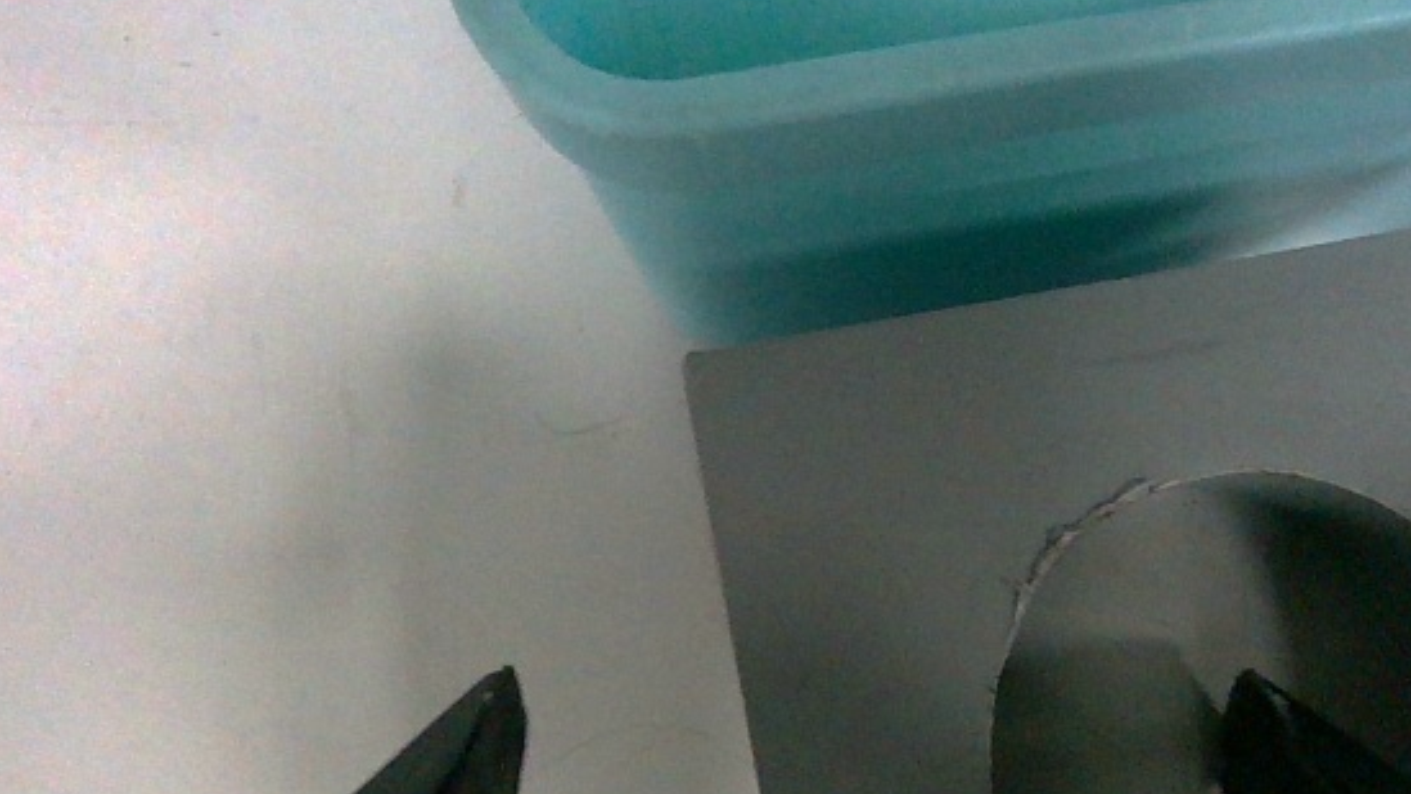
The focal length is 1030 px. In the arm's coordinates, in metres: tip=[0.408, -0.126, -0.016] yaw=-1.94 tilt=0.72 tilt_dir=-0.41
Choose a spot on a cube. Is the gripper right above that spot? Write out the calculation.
Cube: pixel (887, 605)
Where the gripper would land: (846, 682)
Offset right in the image ≈ 0.002 m
Offset up in the image ≈ 0.007 m
Image right, in the arm's axes = (cos(yaw), sin(yaw)) = (cos(-1.94), sin(-1.94)) = (-0.361, -0.933)
Image up, in the arm's axes = (-sin(yaw), cos(yaw)) = (0.933, -0.361)
Move = offset right × image right + offset up × image up = 0.002 × (-0.361, -0.933) + 0.007 × (0.933, -0.361) = (0.006, -0.004) m
Goal = tip + move = (0.408, -0.126) + (0.006, -0.004) = (0.414, -0.130) m
Length of the move = √(0.006² + (-0.004)²) = 0.007 m
Lined up (within 0.02 m)? 0.007 < 0.02, so yes
